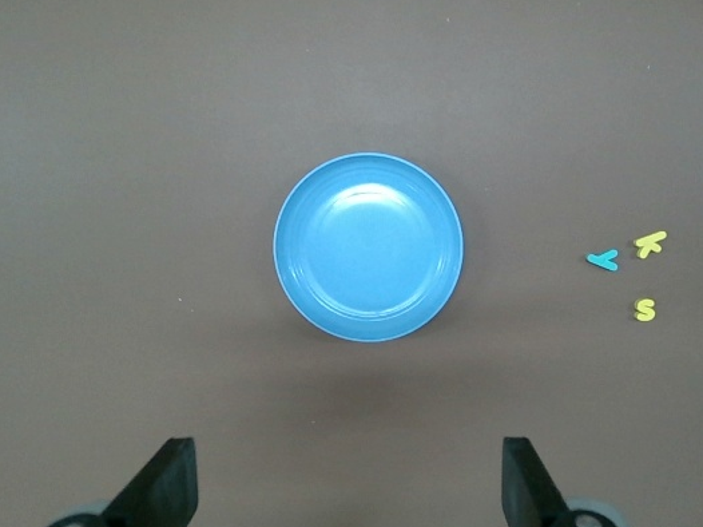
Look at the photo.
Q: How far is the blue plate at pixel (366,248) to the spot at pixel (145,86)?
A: ~0.292 m
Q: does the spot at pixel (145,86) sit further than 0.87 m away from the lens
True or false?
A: False
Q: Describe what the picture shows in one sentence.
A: A round blue plate sits on a plain grey-brown surface with three small letter-shaped pieces, two yellow and one blue, to its right, and two dark gripper fingers at the bottom edge.
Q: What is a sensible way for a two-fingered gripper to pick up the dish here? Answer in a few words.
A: Grip it by the rim.
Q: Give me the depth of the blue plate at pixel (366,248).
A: ~0.555 m
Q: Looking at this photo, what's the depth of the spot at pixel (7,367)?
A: ~0.609 m
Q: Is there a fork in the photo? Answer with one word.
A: No
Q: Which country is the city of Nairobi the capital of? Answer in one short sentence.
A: Nairobi is the capital of Kenya.
